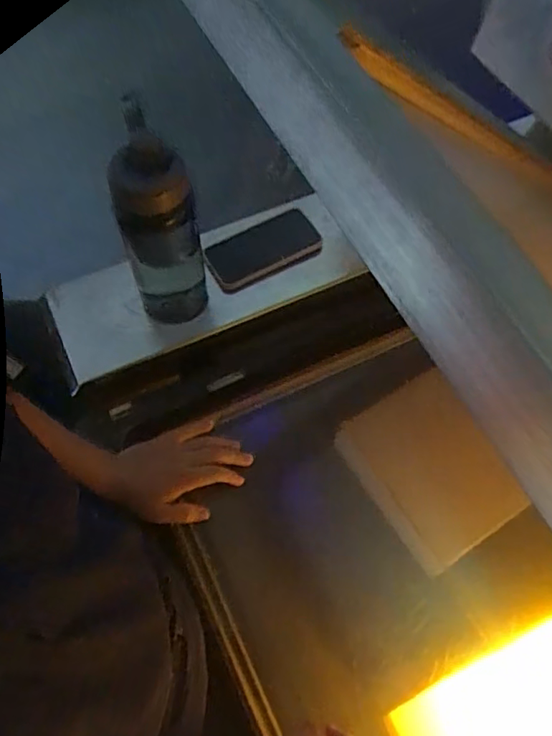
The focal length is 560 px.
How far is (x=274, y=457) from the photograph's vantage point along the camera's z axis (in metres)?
0.988

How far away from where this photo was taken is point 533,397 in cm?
16.1

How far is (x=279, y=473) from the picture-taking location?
984mm

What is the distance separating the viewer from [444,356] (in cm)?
18.2

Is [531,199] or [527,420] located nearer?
[527,420]

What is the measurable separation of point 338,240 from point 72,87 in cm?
37.7

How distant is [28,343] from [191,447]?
0.854 feet

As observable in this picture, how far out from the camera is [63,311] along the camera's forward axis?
749 millimetres

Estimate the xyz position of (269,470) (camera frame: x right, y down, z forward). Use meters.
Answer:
(-0.012, 0.178, 0.983)

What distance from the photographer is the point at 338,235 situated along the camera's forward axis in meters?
0.794

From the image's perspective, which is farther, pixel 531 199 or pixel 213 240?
pixel 213 240

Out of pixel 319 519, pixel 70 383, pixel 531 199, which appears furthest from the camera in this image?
pixel 319 519

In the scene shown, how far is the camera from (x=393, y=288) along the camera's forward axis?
0.192 metres

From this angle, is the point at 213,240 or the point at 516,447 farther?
the point at 213,240

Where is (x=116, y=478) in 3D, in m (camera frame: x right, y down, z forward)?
(-0.175, 0.122, 0.620)

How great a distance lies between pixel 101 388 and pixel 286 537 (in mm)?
420

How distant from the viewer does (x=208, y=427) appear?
0.714m

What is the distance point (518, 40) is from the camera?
2.339 feet

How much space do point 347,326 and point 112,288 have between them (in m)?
0.315

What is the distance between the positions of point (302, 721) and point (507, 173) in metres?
0.580

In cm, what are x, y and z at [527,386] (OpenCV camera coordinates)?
(7.2, 0.5, 16.2)

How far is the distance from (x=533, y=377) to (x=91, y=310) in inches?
26.44

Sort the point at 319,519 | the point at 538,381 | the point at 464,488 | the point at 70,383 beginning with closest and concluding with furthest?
the point at 538,381 < the point at 70,383 < the point at 464,488 < the point at 319,519
